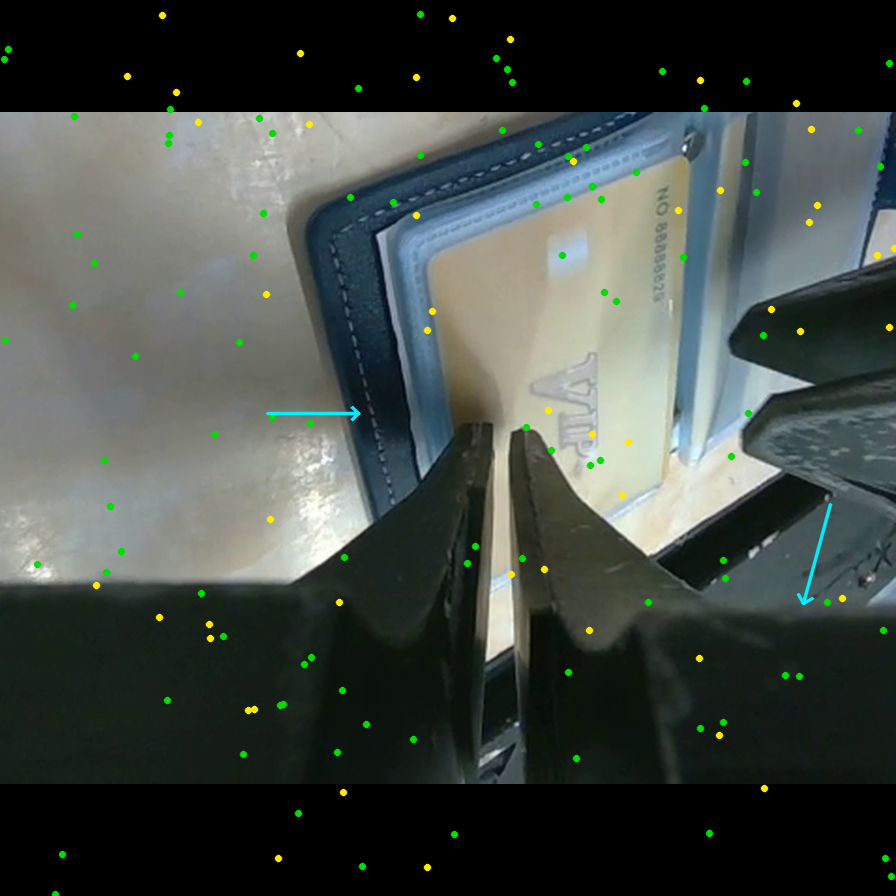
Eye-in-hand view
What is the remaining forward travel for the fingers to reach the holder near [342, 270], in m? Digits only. 0.006
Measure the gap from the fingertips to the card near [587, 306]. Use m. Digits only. 0.033
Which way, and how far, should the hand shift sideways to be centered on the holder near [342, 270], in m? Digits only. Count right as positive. -0.023
